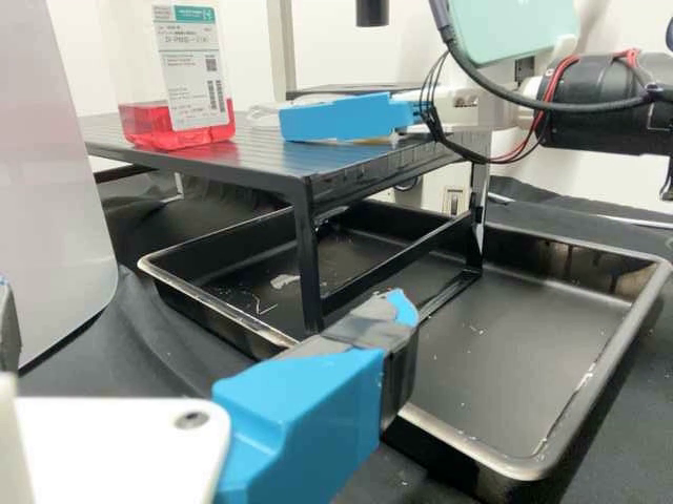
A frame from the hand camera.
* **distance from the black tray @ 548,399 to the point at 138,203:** 61.8 centimeters
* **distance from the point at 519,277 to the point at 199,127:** 32.4 centimeters
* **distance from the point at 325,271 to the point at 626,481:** 31.6 centimeters
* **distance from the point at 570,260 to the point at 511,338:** 11.6 centimeters
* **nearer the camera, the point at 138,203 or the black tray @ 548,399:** The black tray @ 548,399
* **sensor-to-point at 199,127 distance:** 37.2 centimeters
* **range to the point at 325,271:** 50.1 centimeters
